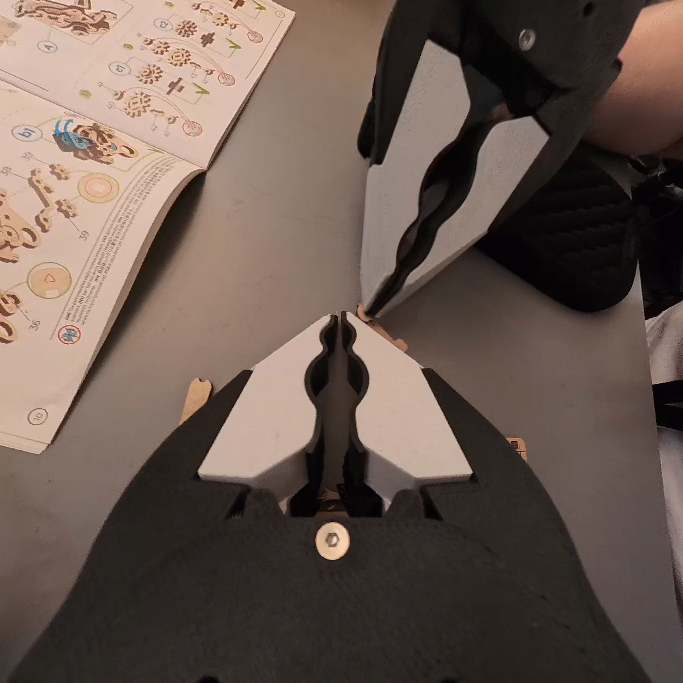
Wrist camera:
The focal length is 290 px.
- Is pixel [672, 349] nearer the camera than pixel [194, 0] is? True or false?
= False
- Tell me the distance between the camera and pixel [342, 411]. [centimetres] Digits only.
= 14.6
- distance from camera to pixel [532, 434] (centimetres)? Digits only.
= 17.2
- Need depth of pixel [604, 585] from the camera. [centimetres] Digits only.
= 15.9
- So which is further, pixel [566, 249] or pixel [487, 103]?
= pixel [566, 249]
